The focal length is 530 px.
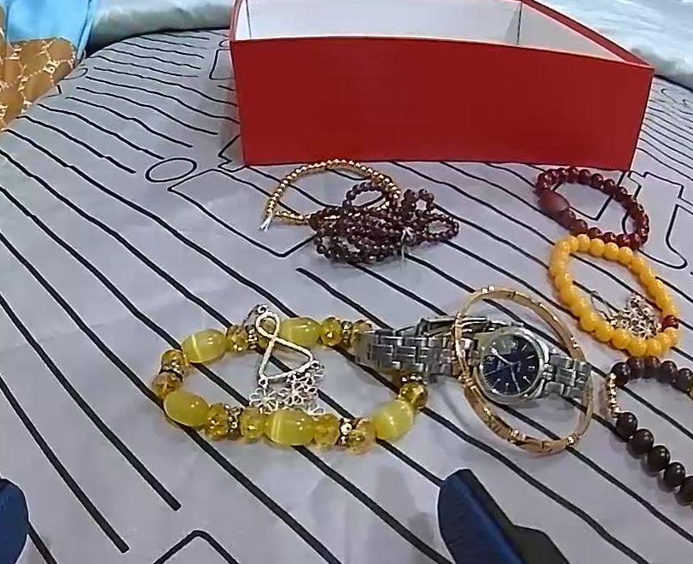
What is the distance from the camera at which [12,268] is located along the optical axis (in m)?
0.191

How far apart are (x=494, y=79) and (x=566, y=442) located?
6.63 inches

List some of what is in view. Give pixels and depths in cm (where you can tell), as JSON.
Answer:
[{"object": "yellow glass-bead bracelet", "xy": [220, 418]}, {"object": "open red box", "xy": [433, 110], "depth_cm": 24.5}, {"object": "dark brown bead bracelet", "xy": [655, 448]}, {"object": "orange bead bracelet", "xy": [570, 285]}, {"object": "silver watch", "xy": [502, 362], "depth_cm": 16.0}, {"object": "dark garnet strand", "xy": [378, 226]}]

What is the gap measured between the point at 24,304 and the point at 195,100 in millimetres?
198

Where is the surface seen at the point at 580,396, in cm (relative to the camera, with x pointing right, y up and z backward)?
(8.0, -3.5, -16.0)

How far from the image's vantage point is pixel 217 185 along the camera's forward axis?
239mm

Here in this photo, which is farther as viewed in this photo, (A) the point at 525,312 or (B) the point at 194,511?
(A) the point at 525,312

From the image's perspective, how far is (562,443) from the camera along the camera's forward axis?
145mm

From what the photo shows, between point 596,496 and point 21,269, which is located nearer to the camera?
point 596,496

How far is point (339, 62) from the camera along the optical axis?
22.3cm

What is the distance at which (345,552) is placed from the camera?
0.120 metres

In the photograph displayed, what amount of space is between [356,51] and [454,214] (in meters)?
0.084

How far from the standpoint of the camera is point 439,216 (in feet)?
0.730

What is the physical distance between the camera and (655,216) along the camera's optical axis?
0.811 feet

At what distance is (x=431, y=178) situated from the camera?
0.831 feet

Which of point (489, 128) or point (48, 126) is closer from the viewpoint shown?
point (489, 128)

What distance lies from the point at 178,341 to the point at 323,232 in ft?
0.243

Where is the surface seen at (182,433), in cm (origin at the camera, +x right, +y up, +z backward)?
(-4.7, -4.4, -14.3)
